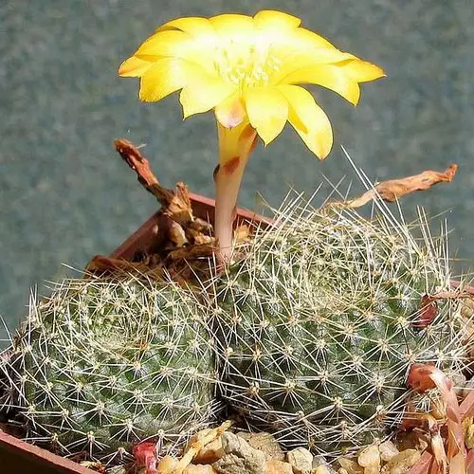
camera depth of the small pebble at pixel (266, 446): 22 centimetres
longest extent of the brown dried debris at pixel (403, 187): 2 centimetres
true length of the flower stem at pixel (230, 181): 2 centimetres
the yellow flower at pixel (246, 82) depth estimate: 22 centimetres
